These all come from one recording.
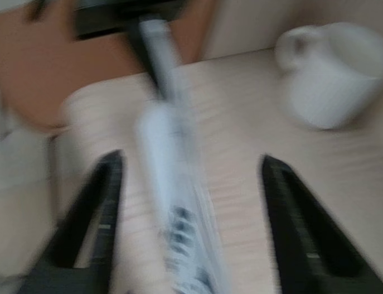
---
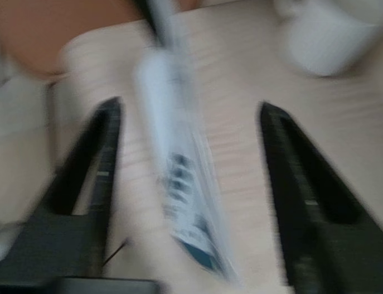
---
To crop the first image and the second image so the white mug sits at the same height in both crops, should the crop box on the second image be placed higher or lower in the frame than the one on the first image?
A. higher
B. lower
A
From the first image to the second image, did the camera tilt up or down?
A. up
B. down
B
